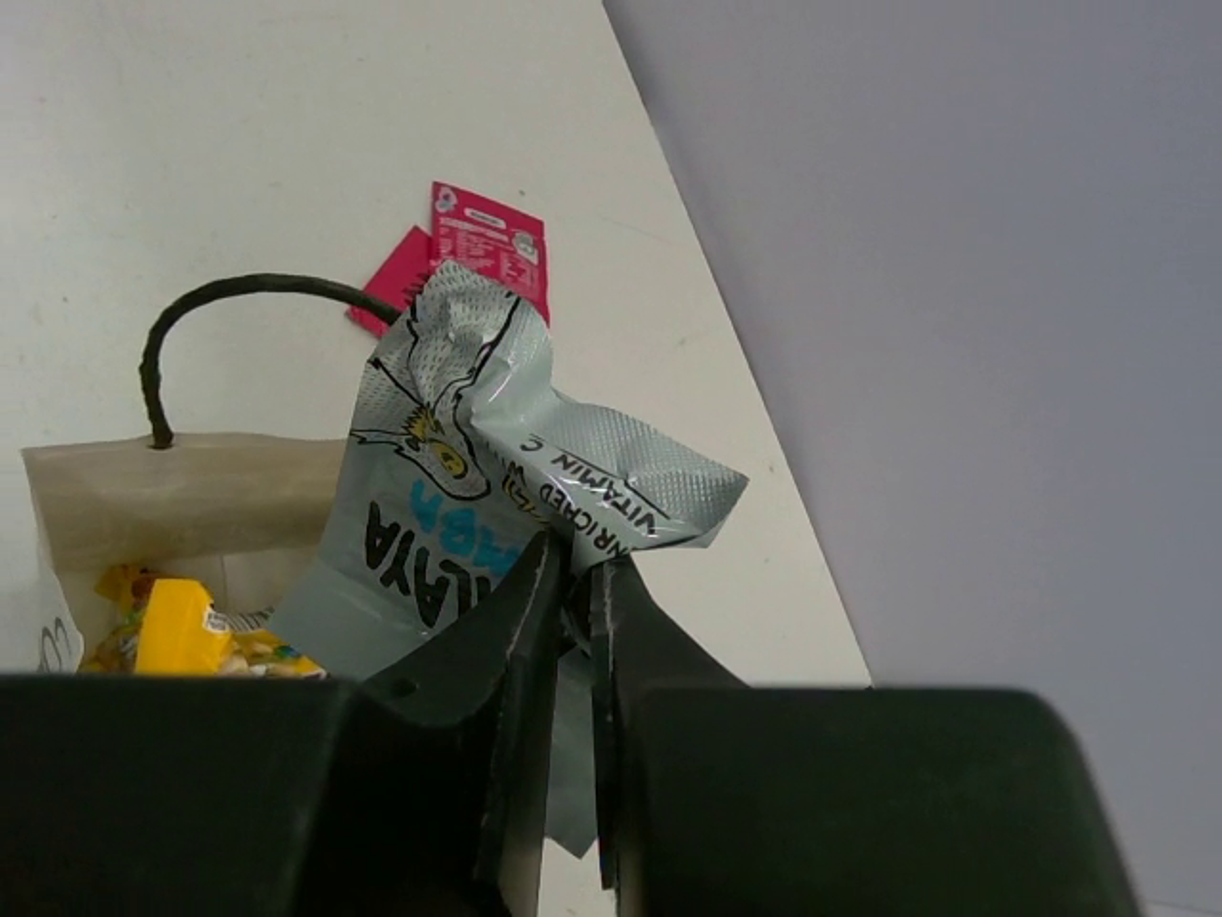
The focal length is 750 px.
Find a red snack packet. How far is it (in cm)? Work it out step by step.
Location: (482, 234)
Endpoints: (431, 216), (546, 272)
Span in the image = √((546 - 431)² + (272 - 216)²) = 128 px
Real span ≈ 8.9 cm
Distance = focal length · real span / span in the image = 750 · 8.9 / 128 = 52.1 cm
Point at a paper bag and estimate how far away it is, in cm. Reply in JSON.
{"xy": [104, 501], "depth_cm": 22.3}
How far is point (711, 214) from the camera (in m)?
0.667
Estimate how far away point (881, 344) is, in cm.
57.8
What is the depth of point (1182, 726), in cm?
48.7
